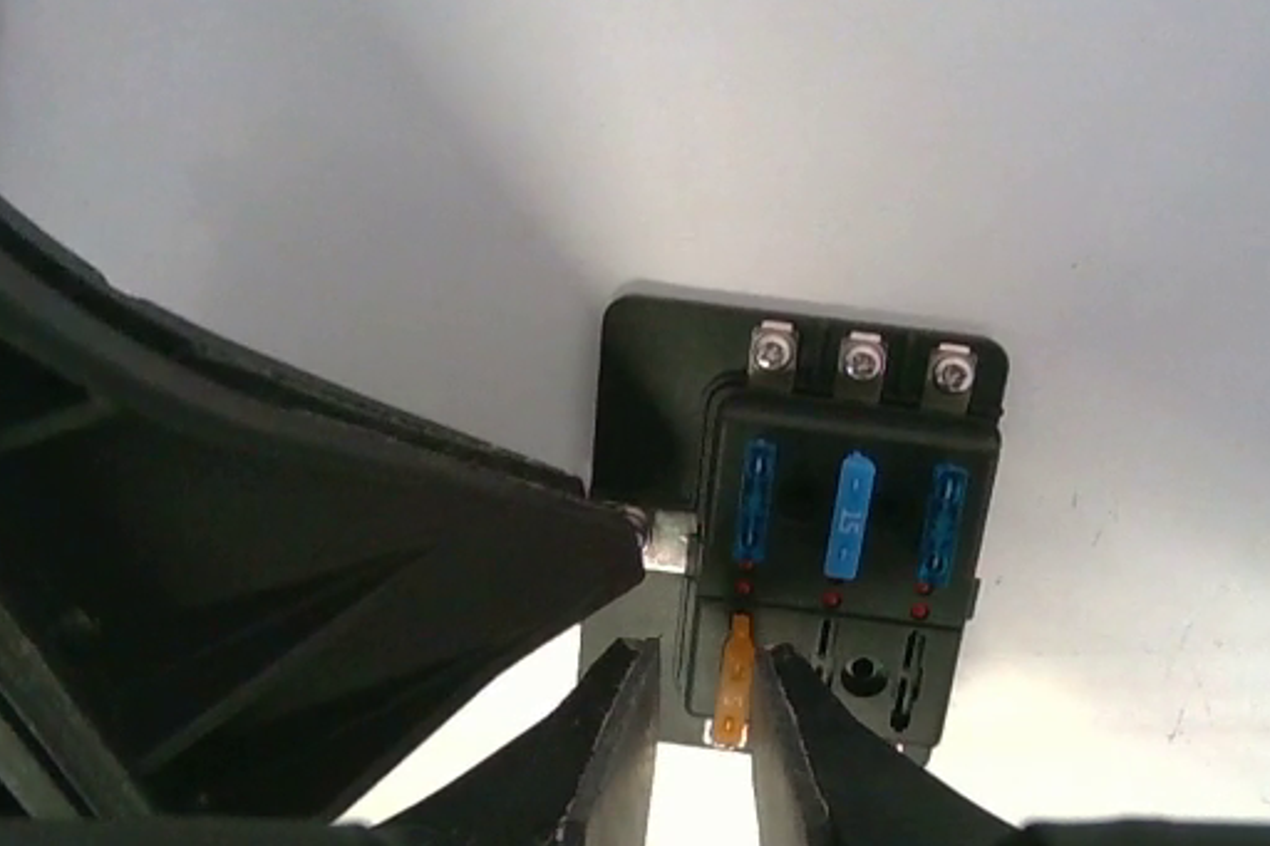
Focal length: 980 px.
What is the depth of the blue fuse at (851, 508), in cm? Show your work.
Real size: about 2.2 cm
Opposite edges: (839, 580), (861, 455)
Apparent size = sqrt((861 - 839)^2 + (580 - 455)^2) = 127 px
Depth = focal length * real size / apparent size = 980 * 2.2 / 127 = 17.0 cm
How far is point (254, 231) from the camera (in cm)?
17.9
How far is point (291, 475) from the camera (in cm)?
11.8
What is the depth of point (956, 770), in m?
0.198
